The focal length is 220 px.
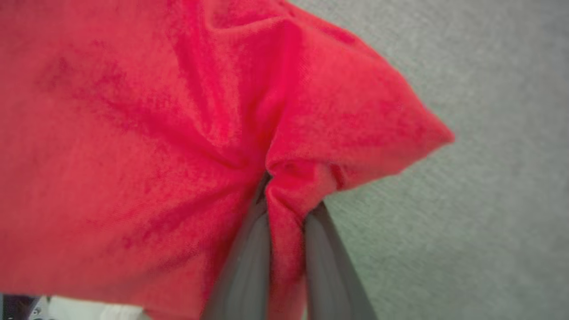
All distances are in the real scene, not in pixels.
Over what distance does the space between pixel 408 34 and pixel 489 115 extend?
57 mm

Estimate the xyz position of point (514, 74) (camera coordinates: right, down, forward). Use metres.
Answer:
(0.118, -0.043, 0.104)

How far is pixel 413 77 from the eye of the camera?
0.101 m

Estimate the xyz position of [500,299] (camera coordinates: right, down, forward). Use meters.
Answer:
(0.114, 0.074, 0.106)

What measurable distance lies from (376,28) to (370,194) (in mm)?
78

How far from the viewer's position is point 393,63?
0.329 ft

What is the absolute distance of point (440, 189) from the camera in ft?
0.335

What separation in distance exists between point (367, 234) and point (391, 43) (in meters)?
0.091

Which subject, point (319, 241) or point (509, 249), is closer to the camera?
point (319, 241)

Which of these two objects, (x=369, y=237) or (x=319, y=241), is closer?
(x=319, y=241)

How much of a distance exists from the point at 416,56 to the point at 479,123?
0.148 feet

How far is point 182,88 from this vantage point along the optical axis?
0.318 ft

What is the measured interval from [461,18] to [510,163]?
0.077m

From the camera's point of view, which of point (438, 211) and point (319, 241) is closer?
point (319, 241)

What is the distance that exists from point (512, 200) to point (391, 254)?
68mm

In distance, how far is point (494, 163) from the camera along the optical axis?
10.3cm

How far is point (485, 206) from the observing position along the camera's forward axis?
0.339 feet

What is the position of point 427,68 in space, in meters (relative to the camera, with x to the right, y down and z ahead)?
(0.069, -0.043, 0.101)

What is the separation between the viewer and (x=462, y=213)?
0.103 metres

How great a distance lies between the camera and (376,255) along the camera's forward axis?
0.338 feet

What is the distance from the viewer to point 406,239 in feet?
0.336
